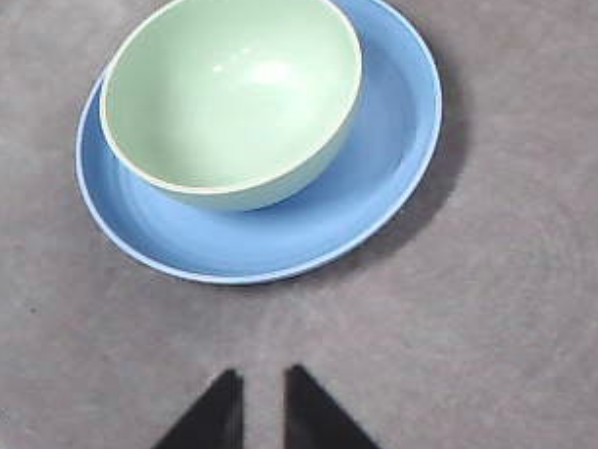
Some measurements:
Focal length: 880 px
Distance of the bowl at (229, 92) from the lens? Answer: That's 486 mm.
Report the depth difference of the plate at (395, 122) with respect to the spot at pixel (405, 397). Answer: Approximately 61 mm.
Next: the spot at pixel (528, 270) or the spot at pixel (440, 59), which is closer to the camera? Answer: The spot at pixel (528, 270) is closer to the camera.
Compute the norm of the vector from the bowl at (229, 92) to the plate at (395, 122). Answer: Just about 95 mm.
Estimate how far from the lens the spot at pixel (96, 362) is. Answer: 437 mm from the camera.
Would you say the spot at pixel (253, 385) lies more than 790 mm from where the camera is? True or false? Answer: false
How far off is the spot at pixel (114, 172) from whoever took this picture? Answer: Somewhere near 478 mm.
